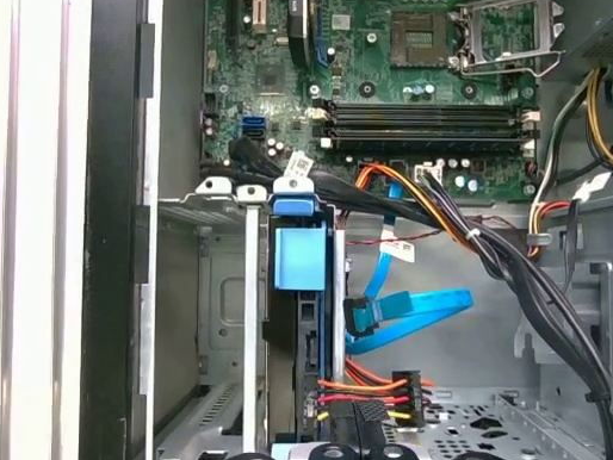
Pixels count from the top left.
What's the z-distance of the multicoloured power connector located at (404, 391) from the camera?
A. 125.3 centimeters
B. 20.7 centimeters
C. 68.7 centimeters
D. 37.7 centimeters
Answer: B. 20.7 centimeters
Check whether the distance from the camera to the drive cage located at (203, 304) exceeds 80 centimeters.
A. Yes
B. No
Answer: B. No
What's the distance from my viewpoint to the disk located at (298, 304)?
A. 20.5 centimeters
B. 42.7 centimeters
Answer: A. 20.5 centimeters
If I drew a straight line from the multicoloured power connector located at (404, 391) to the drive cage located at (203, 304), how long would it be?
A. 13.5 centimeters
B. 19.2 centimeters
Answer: B. 19.2 centimeters
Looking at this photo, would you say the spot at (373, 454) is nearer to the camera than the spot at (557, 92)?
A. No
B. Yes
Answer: B. Yes
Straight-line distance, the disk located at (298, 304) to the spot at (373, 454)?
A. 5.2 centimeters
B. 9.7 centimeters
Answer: B. 9.7 centimeters
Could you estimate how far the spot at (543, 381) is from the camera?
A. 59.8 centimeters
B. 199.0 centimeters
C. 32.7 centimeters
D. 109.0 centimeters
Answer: C. 32.7 centimeters
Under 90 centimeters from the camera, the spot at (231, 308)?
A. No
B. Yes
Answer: B. Yes
